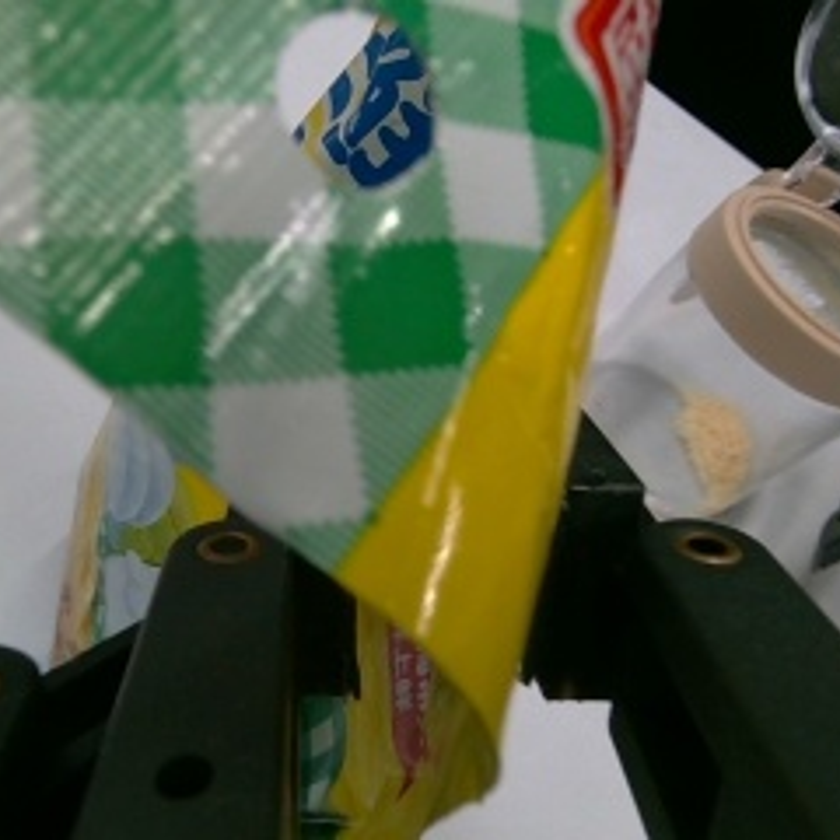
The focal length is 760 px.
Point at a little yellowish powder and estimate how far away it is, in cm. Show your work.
Position in the image: (712, 421)
Endpoints: (688, 457), (752, 437)
Size in pixels = √((752 - 688)² + (457 - 437)²) = 67 px
Physical size ≈ 2.1 cm
Distance = focal length · physical size / size in pixels = 760 · 2.1 / 67 = 23.8 cm
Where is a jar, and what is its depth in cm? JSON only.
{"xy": [771, 341], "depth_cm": 21.2}
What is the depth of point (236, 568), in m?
0.072
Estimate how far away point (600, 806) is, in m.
0.208
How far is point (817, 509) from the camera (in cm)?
31.1
